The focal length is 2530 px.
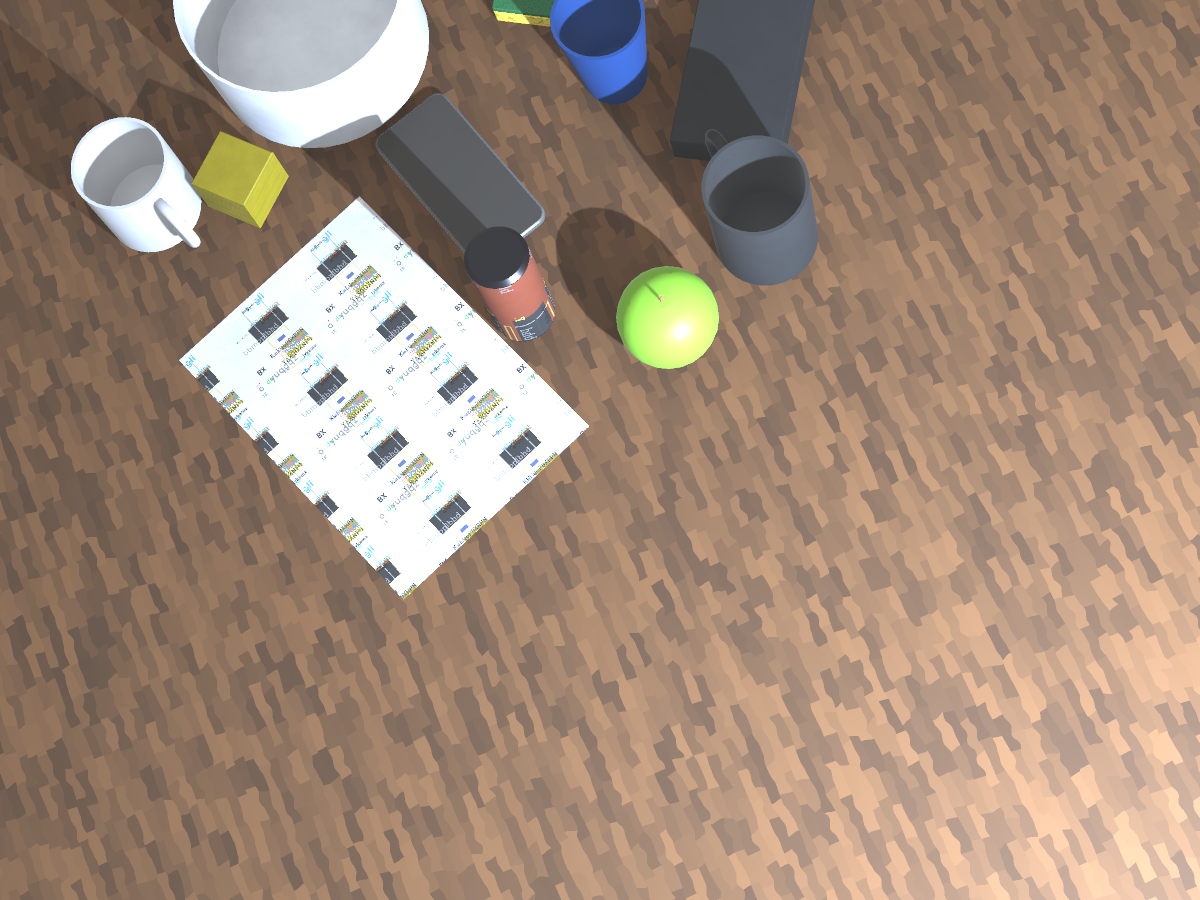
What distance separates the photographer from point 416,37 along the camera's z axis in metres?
2.173

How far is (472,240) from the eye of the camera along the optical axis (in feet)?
6.609

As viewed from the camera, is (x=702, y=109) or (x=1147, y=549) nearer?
(x=1147, y=549)

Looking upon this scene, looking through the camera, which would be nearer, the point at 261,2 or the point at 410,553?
the point at 410,553

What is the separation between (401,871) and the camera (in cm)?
200.7

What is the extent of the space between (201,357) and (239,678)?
0.285 m

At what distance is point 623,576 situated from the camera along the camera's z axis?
6.733ft

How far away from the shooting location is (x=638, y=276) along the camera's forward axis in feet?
6.773

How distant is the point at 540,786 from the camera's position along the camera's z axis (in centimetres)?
201.1

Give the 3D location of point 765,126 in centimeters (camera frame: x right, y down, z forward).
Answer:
(13.8, -27.0, 211.2)

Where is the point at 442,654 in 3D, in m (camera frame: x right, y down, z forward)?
(-0.128, 0.166, 2.055)

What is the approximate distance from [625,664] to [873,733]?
0.675 feet

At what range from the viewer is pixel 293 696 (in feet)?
6.768

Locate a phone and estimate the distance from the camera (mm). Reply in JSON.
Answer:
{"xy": [457, 173], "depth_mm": 2171}

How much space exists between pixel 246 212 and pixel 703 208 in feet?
1.281

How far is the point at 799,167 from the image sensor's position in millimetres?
2032

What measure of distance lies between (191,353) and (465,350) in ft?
0.786

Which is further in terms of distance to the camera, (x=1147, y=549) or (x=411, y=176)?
(x=411, y=176)
